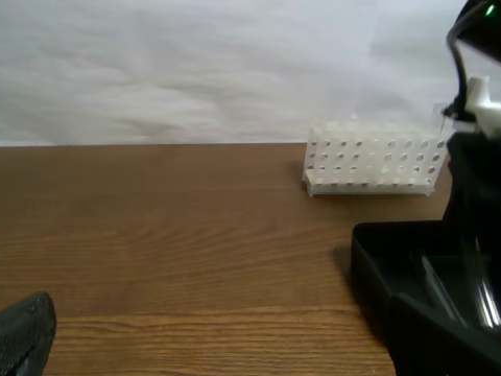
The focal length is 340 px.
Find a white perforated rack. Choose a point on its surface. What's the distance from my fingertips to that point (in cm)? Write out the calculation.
Where the fingertips would meet: at (218, 313), depth ≈ 9.7 cm
White perforated rack: at (366, 157), depth ≈ 45.7 cm
Forward = object depth - fingertip depth = 45.7 - 9.7 = 36.0 cm
Right of the fingertips ≈ 20.1 cm
Down from the fingertips ≈ -7.9 cm
Straight-line distance = √(forward² + right² + down²) = √(36.0² + 20.1² + (-7.9)²) = 42.0 cm
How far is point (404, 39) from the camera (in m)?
0.56
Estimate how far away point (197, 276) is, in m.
0.35
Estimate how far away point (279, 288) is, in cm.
33.4
